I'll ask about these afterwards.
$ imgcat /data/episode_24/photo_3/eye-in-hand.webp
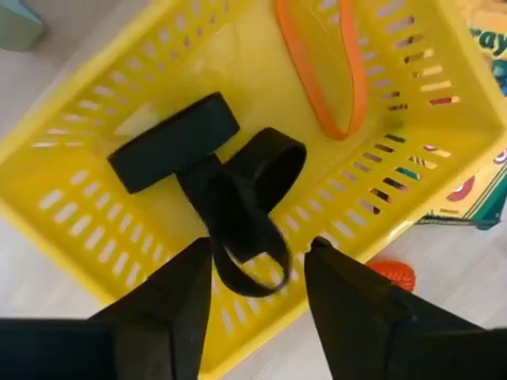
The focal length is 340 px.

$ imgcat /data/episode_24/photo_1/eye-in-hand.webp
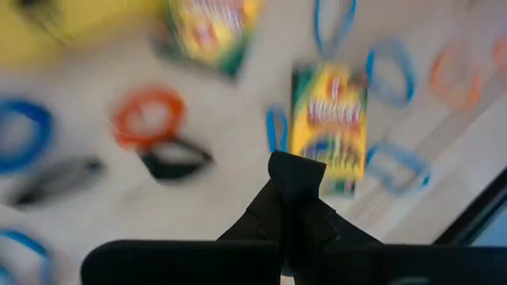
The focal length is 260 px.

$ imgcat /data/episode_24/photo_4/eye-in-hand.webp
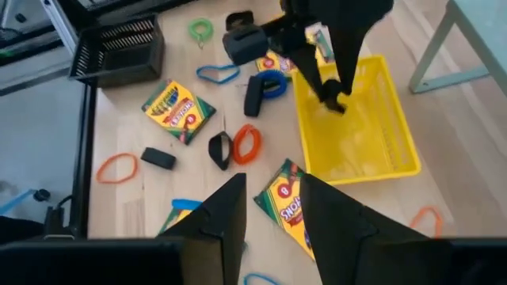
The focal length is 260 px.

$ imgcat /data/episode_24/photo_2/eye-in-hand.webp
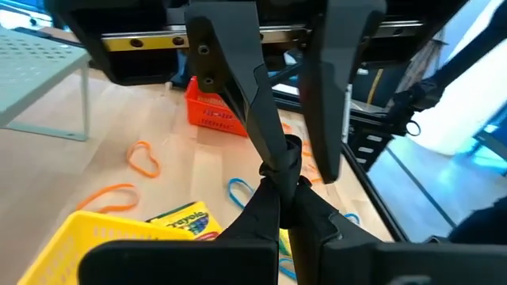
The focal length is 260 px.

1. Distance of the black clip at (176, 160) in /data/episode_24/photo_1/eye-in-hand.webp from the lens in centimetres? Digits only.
21.4
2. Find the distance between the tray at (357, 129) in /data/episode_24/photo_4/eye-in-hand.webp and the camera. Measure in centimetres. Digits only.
34.0
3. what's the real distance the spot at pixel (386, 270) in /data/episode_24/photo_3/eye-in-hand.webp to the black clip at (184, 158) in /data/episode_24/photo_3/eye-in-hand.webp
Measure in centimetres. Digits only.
13.0
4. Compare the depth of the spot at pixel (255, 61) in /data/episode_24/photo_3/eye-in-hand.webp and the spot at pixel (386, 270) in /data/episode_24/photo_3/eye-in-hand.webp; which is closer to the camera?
spot at pixel (255, 61) in /data/episode_24/photo_3/eye-in-hand.webp
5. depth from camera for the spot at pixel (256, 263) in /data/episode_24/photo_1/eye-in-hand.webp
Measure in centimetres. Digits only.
3.6
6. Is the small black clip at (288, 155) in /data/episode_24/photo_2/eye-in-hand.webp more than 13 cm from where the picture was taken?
nope
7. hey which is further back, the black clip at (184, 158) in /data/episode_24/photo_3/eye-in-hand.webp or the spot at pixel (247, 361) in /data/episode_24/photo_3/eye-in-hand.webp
spot at pixel (247, 361) in /data/episode_24/photo_3/eye-in-hand.webp
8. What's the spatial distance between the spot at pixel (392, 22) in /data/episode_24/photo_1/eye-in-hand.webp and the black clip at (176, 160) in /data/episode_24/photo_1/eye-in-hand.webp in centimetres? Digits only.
25.1
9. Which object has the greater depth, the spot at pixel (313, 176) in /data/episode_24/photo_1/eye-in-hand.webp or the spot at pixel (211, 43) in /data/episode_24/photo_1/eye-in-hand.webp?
spot at pixel (211, 43) in /data/episode_24/photo_1/eye-in-hand.webp
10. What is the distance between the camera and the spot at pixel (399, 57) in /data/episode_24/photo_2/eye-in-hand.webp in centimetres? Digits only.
14.3
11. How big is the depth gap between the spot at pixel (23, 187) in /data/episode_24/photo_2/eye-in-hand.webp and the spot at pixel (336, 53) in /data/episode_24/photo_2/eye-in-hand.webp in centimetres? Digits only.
19.9
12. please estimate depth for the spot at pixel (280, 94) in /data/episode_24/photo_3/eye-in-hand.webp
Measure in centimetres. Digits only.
16.3
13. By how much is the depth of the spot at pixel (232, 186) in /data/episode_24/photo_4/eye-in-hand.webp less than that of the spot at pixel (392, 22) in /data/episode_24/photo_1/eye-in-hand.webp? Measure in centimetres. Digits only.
16.8
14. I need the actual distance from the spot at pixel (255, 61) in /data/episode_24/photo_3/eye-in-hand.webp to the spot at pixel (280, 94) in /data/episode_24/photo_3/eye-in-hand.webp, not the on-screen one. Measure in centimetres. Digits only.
1.9
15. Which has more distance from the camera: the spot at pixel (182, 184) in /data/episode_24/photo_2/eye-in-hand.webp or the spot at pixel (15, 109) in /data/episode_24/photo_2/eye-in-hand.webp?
spot at pixel (182, 184) in /data/episode_24/photo_2/eye-in-hand.webp
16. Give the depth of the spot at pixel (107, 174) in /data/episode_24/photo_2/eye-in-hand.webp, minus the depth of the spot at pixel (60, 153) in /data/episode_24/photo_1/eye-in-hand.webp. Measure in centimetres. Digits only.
17.8
